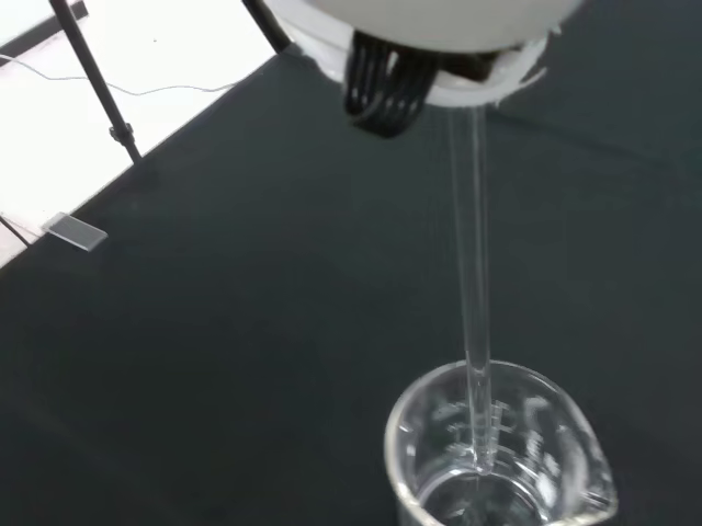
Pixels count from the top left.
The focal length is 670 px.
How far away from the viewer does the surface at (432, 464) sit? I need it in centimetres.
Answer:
The surface at (432, 464) sits 28.4 centimetres from the camera.
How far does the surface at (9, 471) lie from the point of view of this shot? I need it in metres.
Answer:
The surface at (9, 471) has a depth from the camera of 0.339 metres.
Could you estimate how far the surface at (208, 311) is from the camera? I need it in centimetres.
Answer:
Measured from the camera, the surface at (208, 311) is 39.9 centimetres away.
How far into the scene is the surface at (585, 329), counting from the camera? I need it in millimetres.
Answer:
The z-distance from the camera to the surface at (585, 329) is 365 millimetres.
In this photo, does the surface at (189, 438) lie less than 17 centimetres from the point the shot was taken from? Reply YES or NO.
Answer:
NO
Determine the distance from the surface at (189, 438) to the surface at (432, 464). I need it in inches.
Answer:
The vector from the surface at (189, 438) to the surface at (432, 464) has a length of 5.1 inches.
